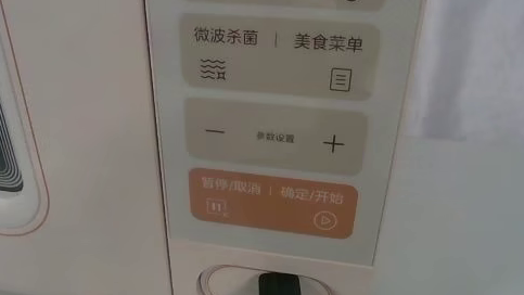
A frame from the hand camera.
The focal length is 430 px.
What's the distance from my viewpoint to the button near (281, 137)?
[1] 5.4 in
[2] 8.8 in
[1] 5.4 in
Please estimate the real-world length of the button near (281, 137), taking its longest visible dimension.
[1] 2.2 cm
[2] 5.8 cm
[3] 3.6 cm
[2] 5.8 cm
